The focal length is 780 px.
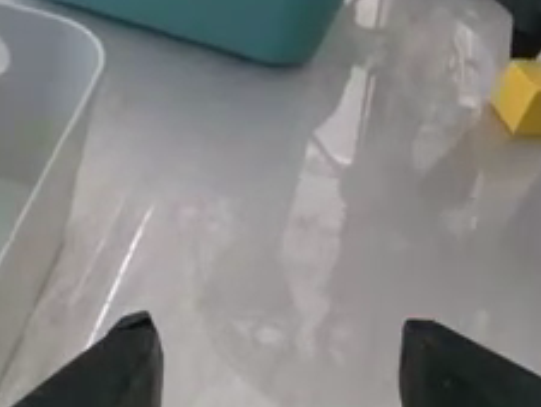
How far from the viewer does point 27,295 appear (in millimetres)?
268

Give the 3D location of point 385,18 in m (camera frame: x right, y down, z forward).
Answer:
(0.076, -0.123, 0.528)

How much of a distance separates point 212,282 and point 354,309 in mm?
62

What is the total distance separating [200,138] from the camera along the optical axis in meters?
0.39

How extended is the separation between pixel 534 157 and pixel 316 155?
0.439ft

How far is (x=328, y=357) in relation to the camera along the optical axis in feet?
1.03

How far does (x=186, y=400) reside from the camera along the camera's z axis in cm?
28.3

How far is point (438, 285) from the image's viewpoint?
35.7 cm

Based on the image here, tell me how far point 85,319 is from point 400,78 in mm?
262

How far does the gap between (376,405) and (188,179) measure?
135 mm

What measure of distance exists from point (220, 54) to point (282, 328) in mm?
192

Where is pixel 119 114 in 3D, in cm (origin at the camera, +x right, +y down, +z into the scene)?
(-7.7, -4.5, 38.7)

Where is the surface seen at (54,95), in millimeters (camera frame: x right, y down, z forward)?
(-84, -42, 295)

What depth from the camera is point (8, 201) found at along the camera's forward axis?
31.9 cm

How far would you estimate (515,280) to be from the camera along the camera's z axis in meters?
0.37

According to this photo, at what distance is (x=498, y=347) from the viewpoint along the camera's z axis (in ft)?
1.12

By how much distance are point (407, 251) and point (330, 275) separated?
0.04 metres

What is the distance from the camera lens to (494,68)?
516mm
